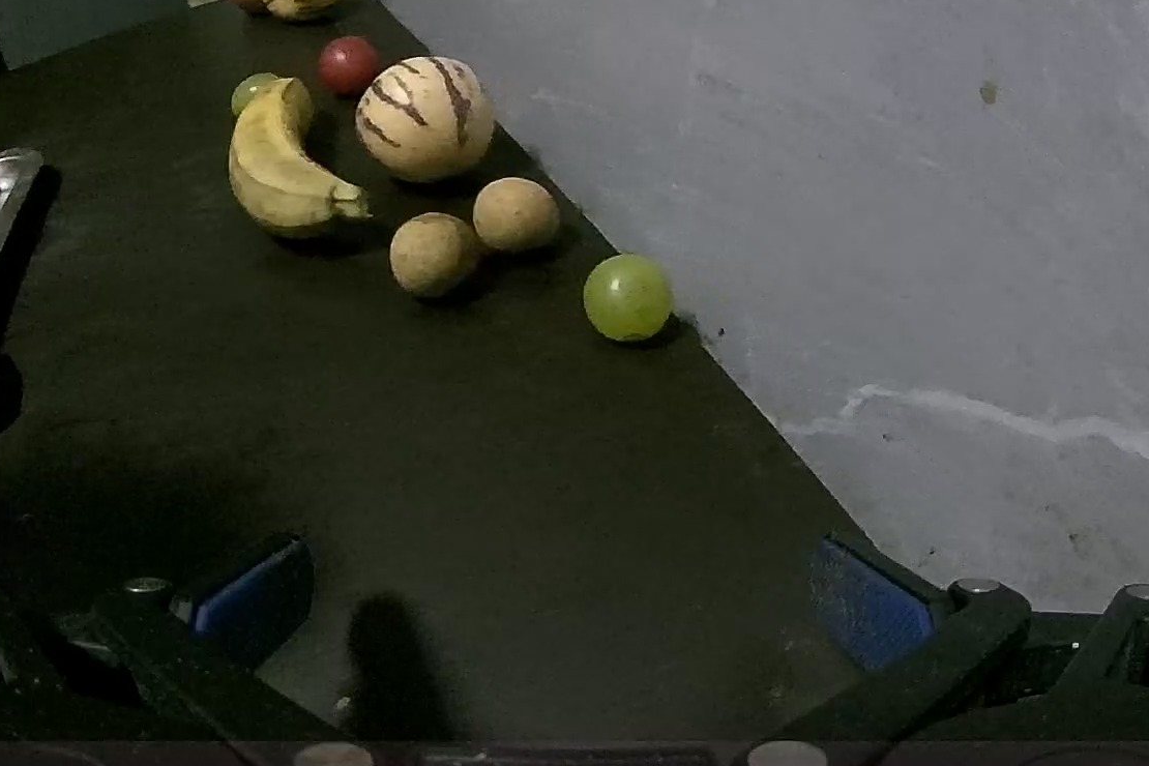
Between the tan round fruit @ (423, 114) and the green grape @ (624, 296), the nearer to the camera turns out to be the green grape.
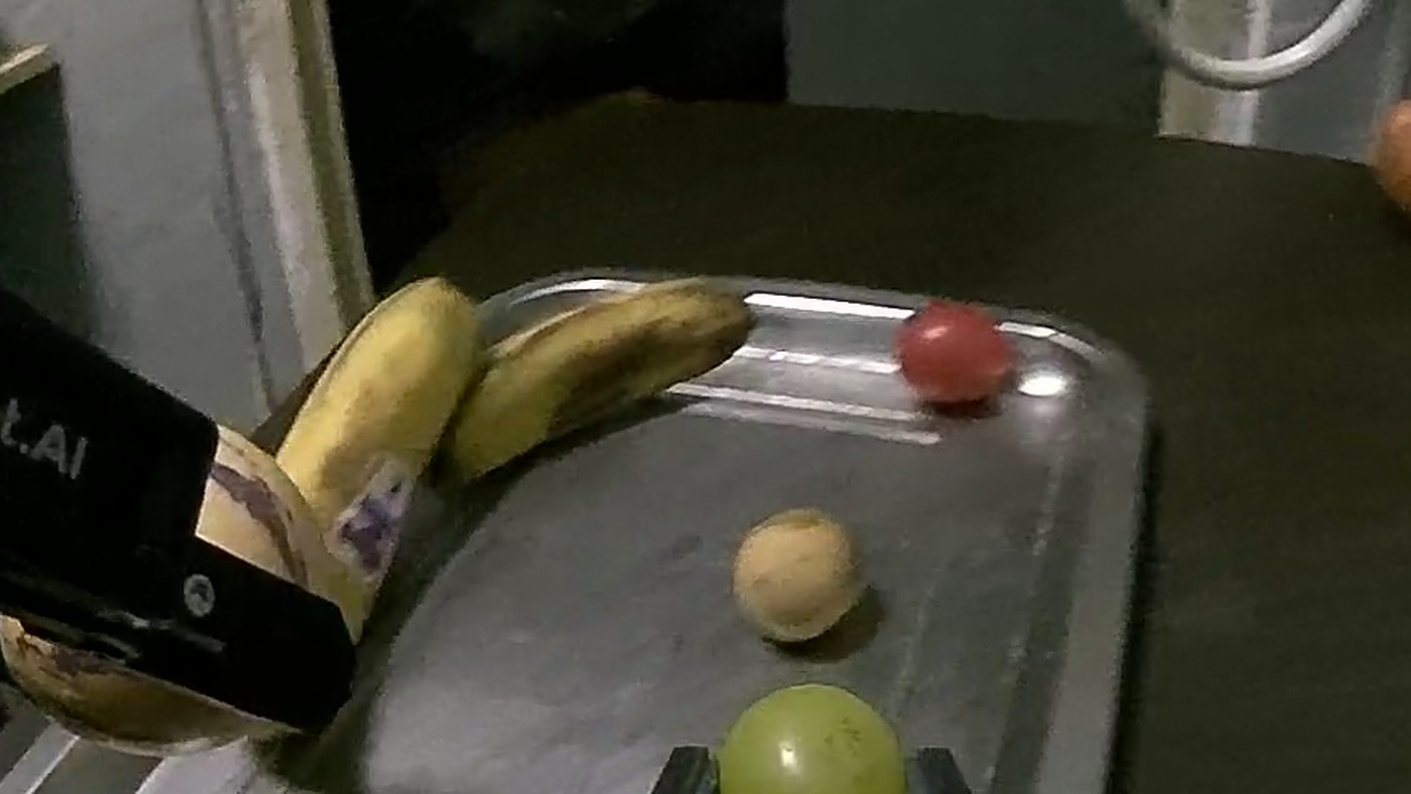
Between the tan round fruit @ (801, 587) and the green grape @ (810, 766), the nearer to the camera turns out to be the green grape.
